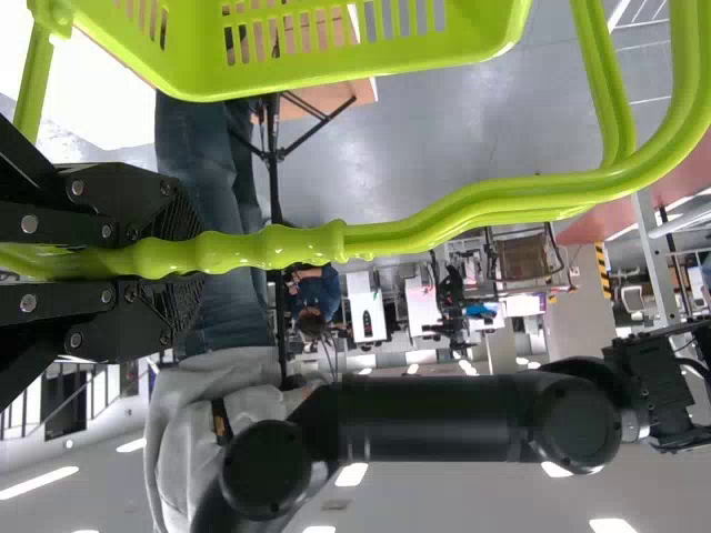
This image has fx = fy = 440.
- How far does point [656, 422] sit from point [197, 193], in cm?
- Close to 108.4 cm.
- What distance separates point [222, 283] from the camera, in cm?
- Somewhere near 120.9 cm.
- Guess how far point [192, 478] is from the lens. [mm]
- 1006 mm from the camera.
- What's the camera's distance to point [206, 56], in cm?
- Its depth is about 38.1 cm.
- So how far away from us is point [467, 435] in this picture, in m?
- Looks like 0.376 m.
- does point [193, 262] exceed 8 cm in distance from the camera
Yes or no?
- yes
